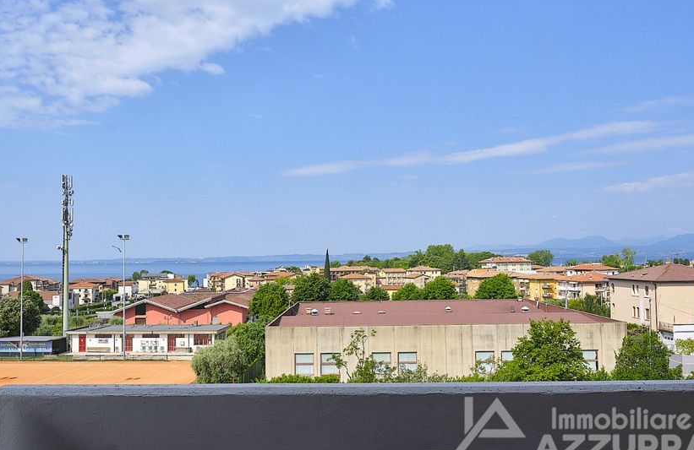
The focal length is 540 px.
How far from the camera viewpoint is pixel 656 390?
8.45 ft

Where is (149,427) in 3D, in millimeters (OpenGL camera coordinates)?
(-953, -980, -2592)

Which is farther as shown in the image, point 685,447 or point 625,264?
point 625,264

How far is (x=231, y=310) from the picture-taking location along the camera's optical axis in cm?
4222

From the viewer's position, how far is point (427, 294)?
4745 cm

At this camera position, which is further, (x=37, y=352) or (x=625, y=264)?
(x=625, y=264)

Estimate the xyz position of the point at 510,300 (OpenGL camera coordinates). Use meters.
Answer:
(9.04, -4.22, -29.66)

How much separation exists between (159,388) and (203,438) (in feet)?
1.06

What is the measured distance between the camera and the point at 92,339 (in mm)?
32091

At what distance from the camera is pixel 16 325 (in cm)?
3682

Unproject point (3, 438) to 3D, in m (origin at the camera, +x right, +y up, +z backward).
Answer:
(-1.61, -1.00, -2.52)

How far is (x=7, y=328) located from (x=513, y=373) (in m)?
36.4

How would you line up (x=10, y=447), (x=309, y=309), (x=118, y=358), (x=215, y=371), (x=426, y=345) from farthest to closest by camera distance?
(x=118, y=358), (x=309, y=309), (x=215, y=371), (x=426, y=345), (x=10, y=447)

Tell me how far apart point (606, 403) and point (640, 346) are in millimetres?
12060

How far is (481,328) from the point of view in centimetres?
1720

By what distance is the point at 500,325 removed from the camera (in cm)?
1725

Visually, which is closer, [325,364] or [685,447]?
[685,447]

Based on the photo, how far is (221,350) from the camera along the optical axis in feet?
71.9

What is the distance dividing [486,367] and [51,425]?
1645 centimetres

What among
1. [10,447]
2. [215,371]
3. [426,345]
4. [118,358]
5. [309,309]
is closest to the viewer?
[10,447]

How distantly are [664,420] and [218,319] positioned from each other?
4127 cm

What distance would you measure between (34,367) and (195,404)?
98.6 feet

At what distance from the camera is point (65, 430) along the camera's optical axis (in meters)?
2.56
